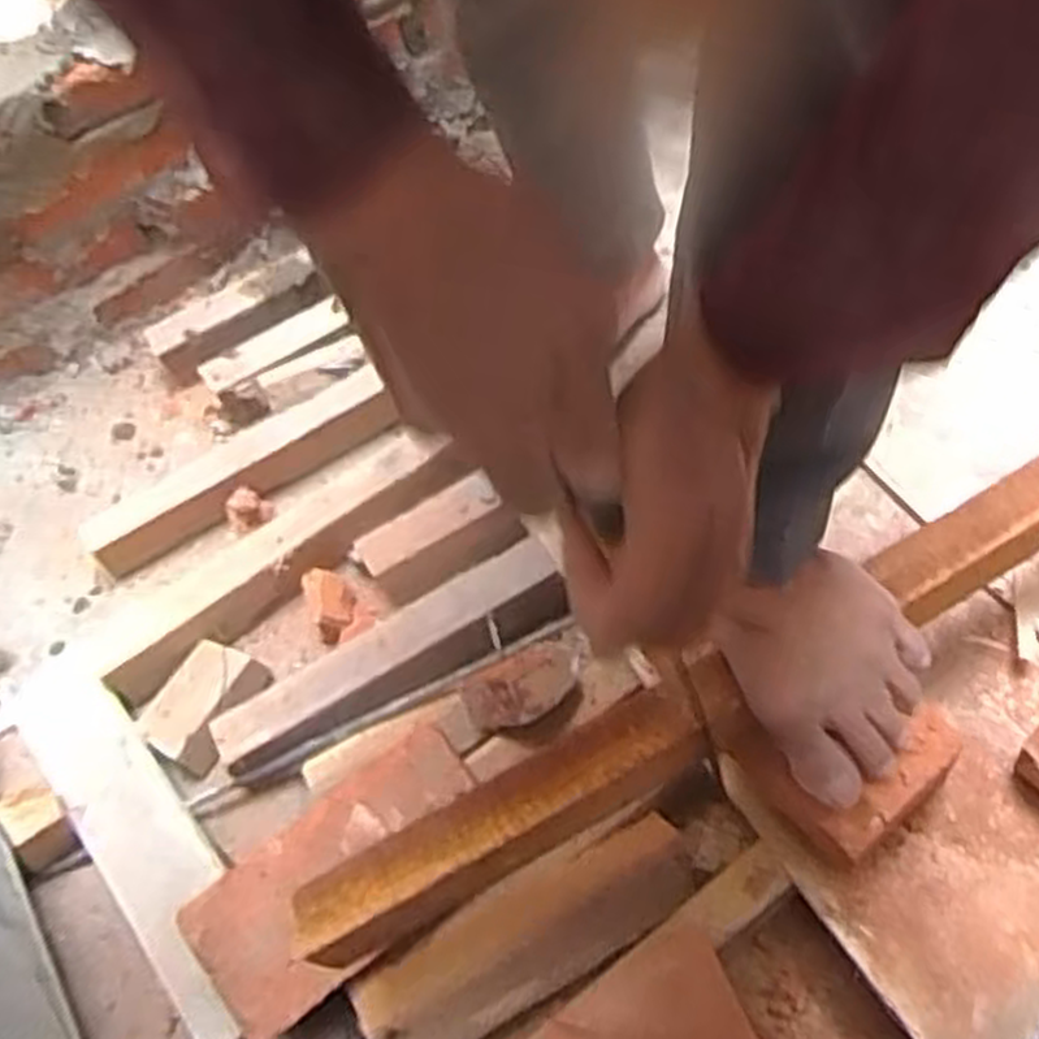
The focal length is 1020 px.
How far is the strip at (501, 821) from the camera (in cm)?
55.2
